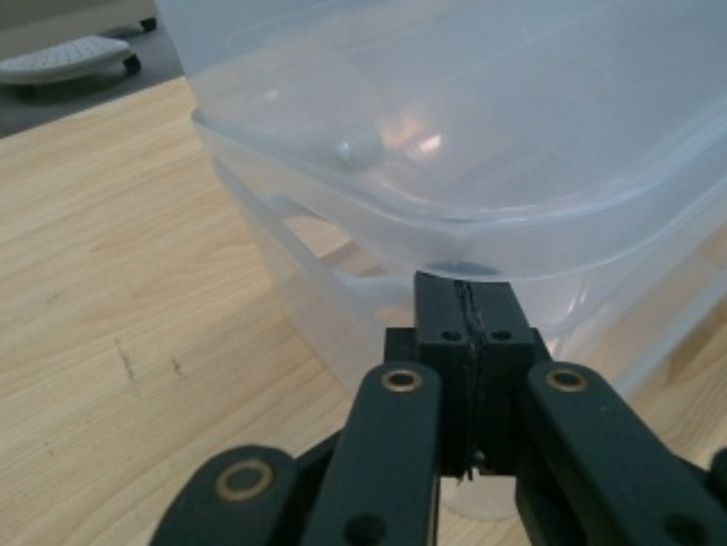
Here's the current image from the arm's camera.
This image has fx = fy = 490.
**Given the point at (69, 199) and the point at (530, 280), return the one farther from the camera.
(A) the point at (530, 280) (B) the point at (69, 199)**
B

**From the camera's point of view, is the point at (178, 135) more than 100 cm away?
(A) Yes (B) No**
B

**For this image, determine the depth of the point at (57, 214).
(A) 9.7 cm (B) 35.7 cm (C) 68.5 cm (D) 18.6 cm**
B

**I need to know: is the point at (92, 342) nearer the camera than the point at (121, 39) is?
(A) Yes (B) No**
A

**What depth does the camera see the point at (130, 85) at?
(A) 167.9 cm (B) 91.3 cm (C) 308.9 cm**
A

